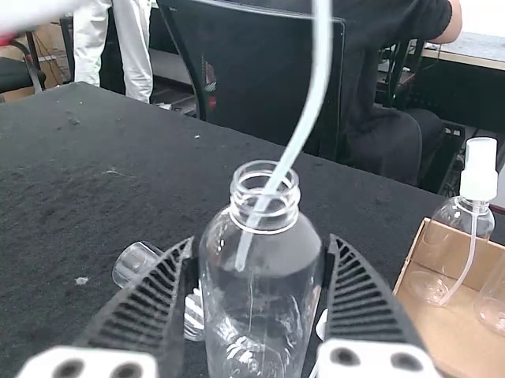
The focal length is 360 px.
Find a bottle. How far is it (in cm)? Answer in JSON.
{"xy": [465, 213], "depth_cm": 25.7}
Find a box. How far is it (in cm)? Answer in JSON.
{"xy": [465, 350], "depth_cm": 26.1}
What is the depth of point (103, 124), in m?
0.511
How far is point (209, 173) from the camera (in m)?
0.424
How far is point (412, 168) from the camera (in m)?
0.893
